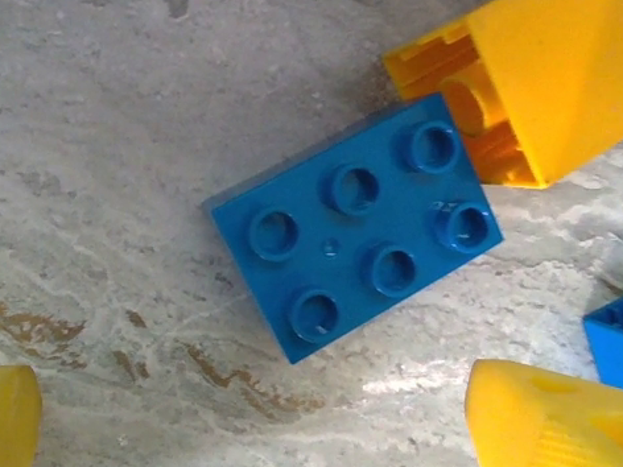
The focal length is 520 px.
- If objects in the photo were listed from top to bottom, which of the six-stud blue brick at (360, 222) or the yellow-orange lego at (545, 74) would come earlier?
- the yellow-orange lego
- In top-left-origin pixel coordinates, would checking whether the y of the six-stud blue brick at (360, 222) exceeds the y of the yellow-orange lego at (545, 74) return true?
- yes
- In a photo editor, should I drag the yellow-orange lego at (545, 74) left or right to bring it horizontally closer to the six-stud blue brick at (360, 222)?
- left
- If the six-stud blue brick at (360, 222) shifted slightly right in the frame, would the horizontal distance between the six-stud blue brick at (360, 222) and the yellow-orange lego at (545, 74) shrink?
- yes
